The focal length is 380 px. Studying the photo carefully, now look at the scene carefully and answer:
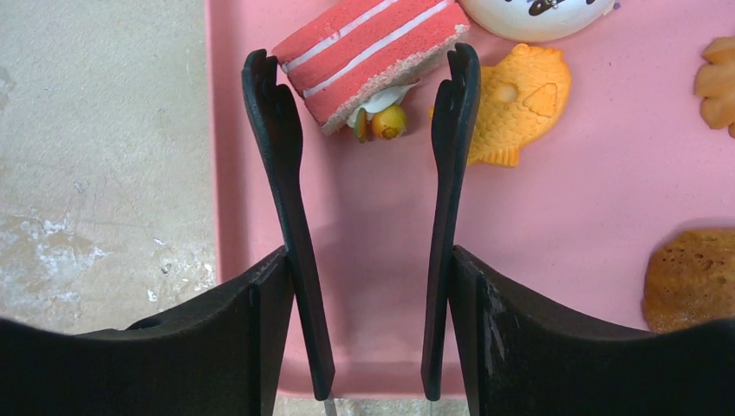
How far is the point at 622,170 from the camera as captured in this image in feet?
0.52

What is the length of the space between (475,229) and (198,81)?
137 mm

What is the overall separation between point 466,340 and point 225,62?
0.14m

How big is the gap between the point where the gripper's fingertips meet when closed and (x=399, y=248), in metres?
0.02

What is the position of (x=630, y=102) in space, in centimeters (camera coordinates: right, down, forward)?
(10.7, -4.7, 15.6)

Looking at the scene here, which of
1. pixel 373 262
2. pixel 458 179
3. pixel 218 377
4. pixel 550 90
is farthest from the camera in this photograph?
pixel 373 262

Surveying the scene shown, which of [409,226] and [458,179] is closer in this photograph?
[458,179]

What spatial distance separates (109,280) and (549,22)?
212 mm

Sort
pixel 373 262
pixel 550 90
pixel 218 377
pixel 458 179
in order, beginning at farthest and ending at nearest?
1. pixel 373 262
2. pixel 550 90
3. pixel 458 179
4. pixel 218 377

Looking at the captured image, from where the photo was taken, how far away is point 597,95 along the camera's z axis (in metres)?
0.16

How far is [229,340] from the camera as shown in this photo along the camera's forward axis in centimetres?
8.2

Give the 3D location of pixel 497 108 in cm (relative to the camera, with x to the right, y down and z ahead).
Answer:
(4.7, -4.1, 14.5)

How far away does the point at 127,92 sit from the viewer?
0.543 ft

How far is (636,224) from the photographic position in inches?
6.27

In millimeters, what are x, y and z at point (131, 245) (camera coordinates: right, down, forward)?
(-111, 14, 170)

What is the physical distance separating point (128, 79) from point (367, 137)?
11.1 cm

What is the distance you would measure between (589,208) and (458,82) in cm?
8.7

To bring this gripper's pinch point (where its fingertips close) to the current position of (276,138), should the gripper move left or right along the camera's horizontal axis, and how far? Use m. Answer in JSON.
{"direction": "left", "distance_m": 0.030}

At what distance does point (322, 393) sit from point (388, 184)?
8.7 cm

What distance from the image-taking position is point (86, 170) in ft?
0.55

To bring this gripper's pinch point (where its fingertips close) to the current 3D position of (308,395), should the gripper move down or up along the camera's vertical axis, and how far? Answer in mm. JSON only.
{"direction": "down", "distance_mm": 67}

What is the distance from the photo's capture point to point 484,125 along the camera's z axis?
0.15m

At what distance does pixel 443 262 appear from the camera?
0.412ft

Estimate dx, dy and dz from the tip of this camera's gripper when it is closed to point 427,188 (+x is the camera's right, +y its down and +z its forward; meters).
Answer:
(0.024, -0.026, 0.012)

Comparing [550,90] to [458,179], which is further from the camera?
[550,90]

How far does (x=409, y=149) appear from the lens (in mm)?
160

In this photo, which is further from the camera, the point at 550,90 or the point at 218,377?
the point at 550,90
